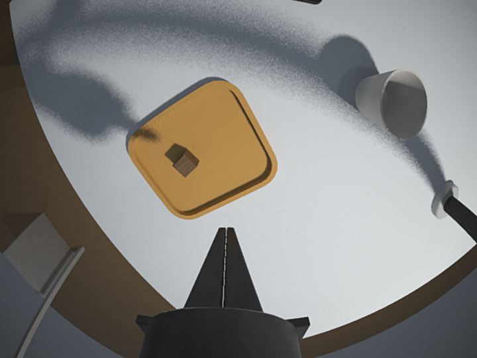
How far to the side of the end effector does the cube lie in m? Just the number. Use signs: + is left.
0.054
How much reach is still needed along the approach axis to get level with the tray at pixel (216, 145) in m? Just the number.
0.127
Before grasping the cup, does the gripper need to go left?
No
Fingertips: closer than 0.75 m to the spot at pixel (424, 28)?
Yes
How far do the fingertips need to slide left or right to match up with the spot at pixel (255, 282) in m? Just the number. Positive means left.
-0.047
Must the end effector translate rightward to align with the tray?
No
